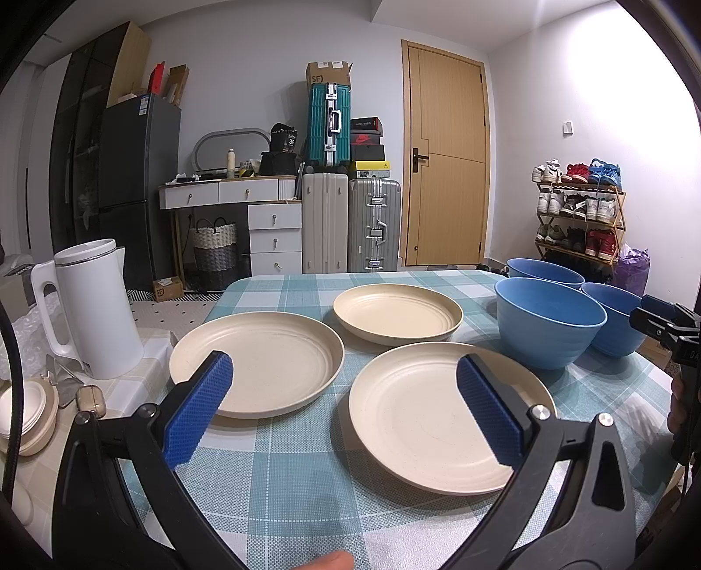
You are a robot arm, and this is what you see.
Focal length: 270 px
Query: How much is the distance from the surface at (391, 86) to the surface at (177, 131)?
Result: 7.7 ft
Query: Identify whichever of the surface at (325, 372) and the surface at (430, 246) lies farther from the camera.
Result: the surface at (430, 246)
Query: What's the depth of the surface at (177, 131) in this frame?
Result: 6.7 ft
Query: What's the z-distance of the surface at (263, 352) from the camera?
Result: 1.2 ft
Query: closer one? the surface at (282, 424) / the surface at (365, 248)
Result: the surface at (282, 424)
Query: How far off is the surface at (391, 86) from whoever took this picture?
Result: 7.9 ft
